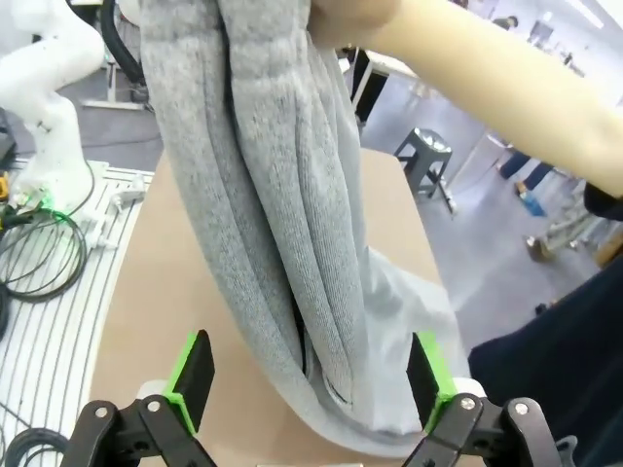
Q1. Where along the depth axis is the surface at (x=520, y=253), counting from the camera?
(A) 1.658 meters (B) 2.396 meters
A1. (B) 2.396 meters

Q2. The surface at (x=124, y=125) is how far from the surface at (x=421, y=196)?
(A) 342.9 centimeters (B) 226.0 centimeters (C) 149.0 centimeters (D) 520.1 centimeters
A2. (B) 226.0 centimeters

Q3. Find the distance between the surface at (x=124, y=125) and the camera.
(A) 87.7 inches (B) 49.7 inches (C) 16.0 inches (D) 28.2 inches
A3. (A) 87.7 inches

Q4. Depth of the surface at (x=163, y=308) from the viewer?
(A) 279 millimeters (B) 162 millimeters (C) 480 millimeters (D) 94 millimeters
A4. (C) 480 millimeters

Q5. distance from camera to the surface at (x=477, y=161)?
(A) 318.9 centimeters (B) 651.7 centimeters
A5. (A) 318.9 centimeters

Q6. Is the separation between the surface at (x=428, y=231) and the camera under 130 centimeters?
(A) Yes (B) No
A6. (B) No

